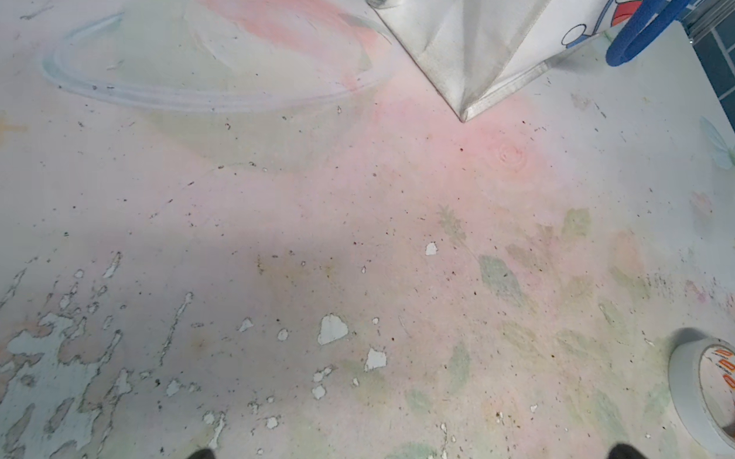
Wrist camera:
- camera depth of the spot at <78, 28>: 306 millimeters
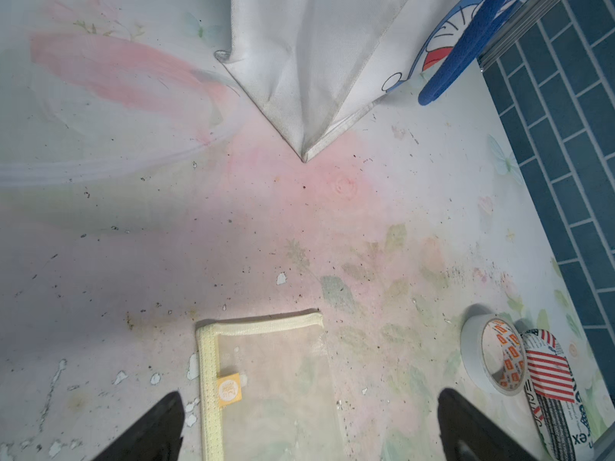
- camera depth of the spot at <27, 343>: 177 millimeters
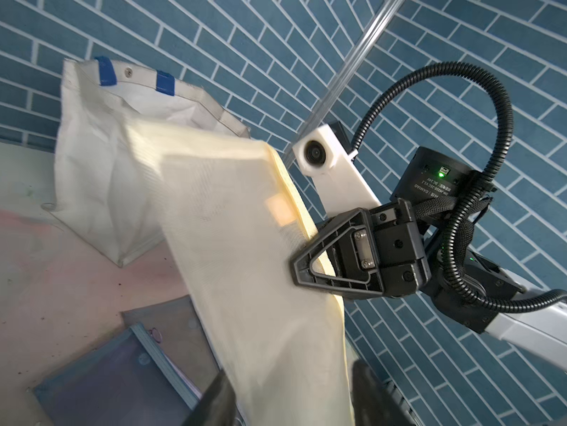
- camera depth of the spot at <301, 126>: 833 millimeters
